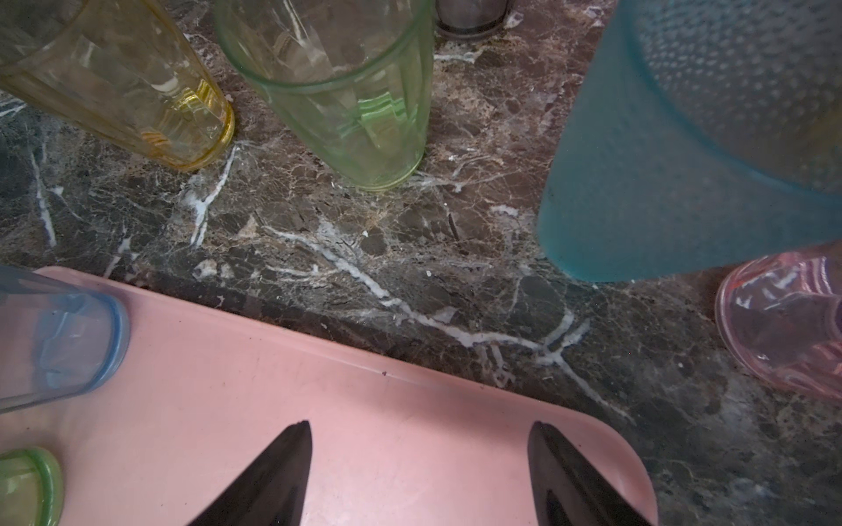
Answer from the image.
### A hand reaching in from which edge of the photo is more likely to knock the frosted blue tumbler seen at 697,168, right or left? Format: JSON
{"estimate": "right"}

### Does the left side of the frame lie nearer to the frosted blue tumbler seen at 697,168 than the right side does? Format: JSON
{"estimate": "no"}

